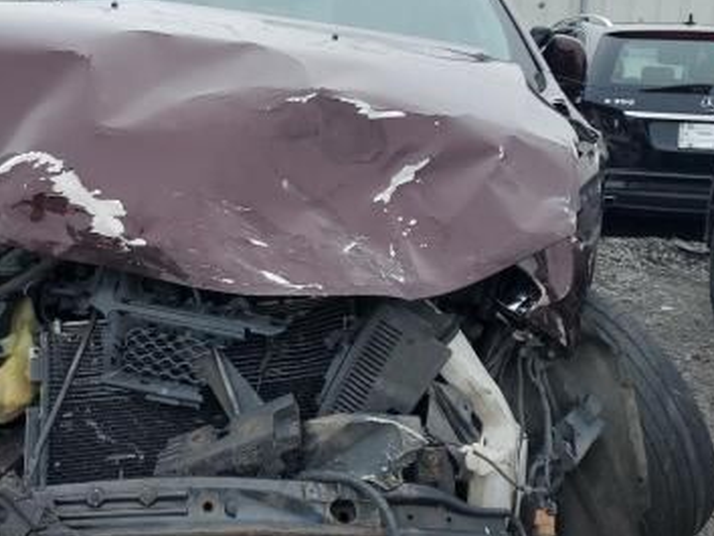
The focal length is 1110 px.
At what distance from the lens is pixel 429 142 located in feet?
7.95

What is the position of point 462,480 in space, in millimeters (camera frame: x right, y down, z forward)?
(230, 468, 2463)

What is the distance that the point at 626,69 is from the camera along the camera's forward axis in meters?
7.70

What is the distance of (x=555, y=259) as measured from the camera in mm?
2471

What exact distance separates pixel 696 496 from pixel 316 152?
4.49 feet

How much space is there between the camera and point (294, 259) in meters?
2.26

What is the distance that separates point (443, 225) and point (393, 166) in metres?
0.17

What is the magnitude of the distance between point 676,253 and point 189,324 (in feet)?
19.3

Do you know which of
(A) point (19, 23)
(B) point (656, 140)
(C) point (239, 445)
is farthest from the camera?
(B) point (656, 140)

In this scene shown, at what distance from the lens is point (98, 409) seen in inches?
94.2

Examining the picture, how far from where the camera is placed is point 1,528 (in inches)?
83.8

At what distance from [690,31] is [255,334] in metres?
6.25

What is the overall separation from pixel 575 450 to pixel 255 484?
82 centimetres

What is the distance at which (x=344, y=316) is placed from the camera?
249cm

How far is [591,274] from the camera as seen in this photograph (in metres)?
2.72

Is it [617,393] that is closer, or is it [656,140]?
[617,393]

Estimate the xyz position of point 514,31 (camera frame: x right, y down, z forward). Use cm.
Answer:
(55, -84, 399)

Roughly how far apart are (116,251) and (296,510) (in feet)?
2.09

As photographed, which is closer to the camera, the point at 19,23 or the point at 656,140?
the point at 19,23

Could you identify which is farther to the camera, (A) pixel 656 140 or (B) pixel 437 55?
(A) pixel 656 140

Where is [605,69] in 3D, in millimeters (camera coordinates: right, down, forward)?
(1679, -1346, 7724)

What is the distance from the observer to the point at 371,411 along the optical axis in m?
2.40

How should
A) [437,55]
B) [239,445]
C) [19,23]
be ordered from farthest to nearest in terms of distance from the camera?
[437,55]
[19,23]
[239,445]
